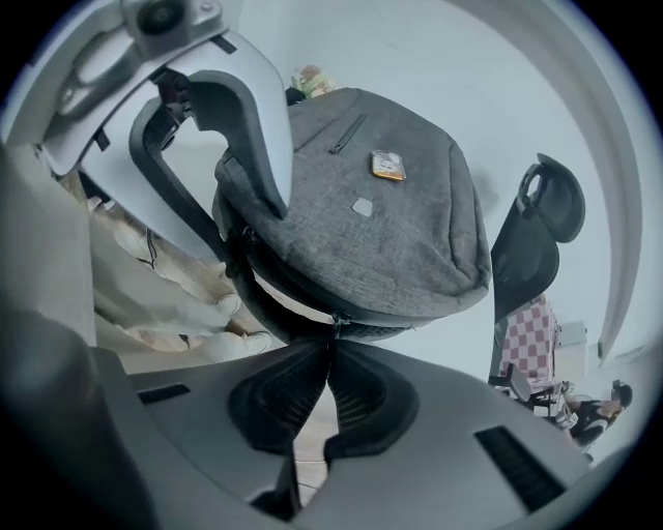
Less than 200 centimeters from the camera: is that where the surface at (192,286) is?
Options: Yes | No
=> Yes
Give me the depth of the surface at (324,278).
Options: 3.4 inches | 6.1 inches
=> 3.4 inches
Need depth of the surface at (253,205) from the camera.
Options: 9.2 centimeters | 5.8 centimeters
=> 9.2 centimeters
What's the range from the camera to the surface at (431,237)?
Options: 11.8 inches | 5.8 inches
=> 5.8 inches
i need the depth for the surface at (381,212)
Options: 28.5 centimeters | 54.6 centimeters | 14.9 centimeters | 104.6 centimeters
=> 14.9 centimeters
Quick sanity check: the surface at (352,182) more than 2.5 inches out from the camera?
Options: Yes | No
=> Yes
